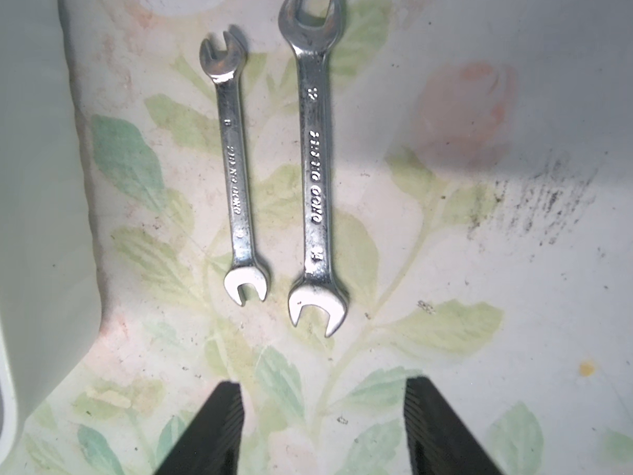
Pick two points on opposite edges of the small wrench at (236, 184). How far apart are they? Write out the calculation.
Actual span ~ 10.4 cm
Edges: (222, 55), (247, 284)
Span in the image = sqrt((247 - 222)**2 + (284 - 55)**2) = 230 px
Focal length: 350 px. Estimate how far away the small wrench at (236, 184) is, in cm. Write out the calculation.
Distance = focal length * actual span / span in the image = 350 * 10.4 / 230 = 15.8 cm
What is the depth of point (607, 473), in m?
0.179
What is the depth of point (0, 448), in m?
0.138
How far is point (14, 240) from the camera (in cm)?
13.3
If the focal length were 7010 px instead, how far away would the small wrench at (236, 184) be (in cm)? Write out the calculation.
Distance = focal length * actual span / span in the image = 7010 * 10.4 / 230 = 317.0 cm
